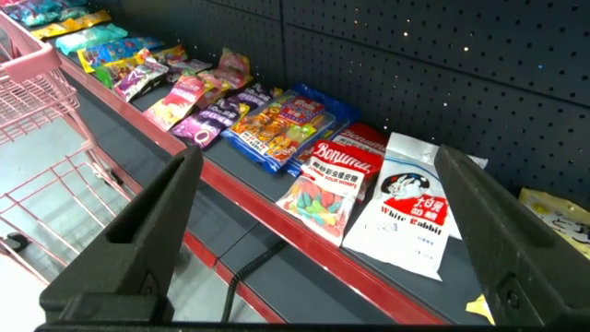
Estimate how far from the lens point column 365, row 27 is. Measure in cm.
54.7
Is point column 509, row 239 set back farther from the camera than point column 261, row 64?
no
Calculate the distance from point column 365, row 27 to point column 380, row 81. Measure in cm.
10.5
Point column 19, row 149 is how far from the camera? Measure in cm.
137.3
Pick the nearer of point column 380, row 81 and point column 378, row 298.
point column 378, row 298
Distance from point column 19, row 149 to point column 261, row 64? Measure in cm.
131.9
what is distance of point column 229, row 263 to the camera
Measure in cm.
89.0
